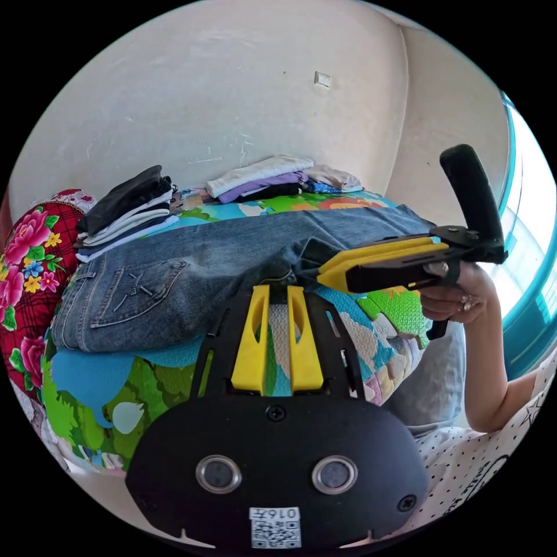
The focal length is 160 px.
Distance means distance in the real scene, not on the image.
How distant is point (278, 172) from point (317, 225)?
1.361ft

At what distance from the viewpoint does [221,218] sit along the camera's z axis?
541 millimetres

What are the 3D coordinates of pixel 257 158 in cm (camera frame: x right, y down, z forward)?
(-14.9, -81.1, 86.8)

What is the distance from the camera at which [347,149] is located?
1.018m

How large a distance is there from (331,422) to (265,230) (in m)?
0.466

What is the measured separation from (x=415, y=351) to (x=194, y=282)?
0.442 meters

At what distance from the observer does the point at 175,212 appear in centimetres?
49.9

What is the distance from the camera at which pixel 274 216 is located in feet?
1.673

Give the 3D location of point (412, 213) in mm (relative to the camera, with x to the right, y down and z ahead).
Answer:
(714, -385, 669)

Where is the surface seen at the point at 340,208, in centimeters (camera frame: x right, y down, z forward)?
(26.2, -33.3, 64.6)

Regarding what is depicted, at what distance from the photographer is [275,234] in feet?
1.449

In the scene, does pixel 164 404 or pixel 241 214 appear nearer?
pixel 164 404

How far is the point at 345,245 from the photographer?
41.6cm

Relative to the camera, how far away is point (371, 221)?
550 mm

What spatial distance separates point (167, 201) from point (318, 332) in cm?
66.3

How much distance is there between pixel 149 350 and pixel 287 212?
539 mm

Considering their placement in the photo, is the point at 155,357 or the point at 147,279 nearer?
the point at 155,357

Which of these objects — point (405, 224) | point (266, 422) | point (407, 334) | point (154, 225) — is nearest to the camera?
point (266, 422)

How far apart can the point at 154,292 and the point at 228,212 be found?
457 millimetres

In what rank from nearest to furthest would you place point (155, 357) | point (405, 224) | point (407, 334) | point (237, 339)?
point (237, 339), point (155, 357), point (407, 334), point (405, 224)

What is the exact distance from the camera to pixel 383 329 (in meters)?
0.255

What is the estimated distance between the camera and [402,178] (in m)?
1.286

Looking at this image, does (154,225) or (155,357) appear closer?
(155,357)
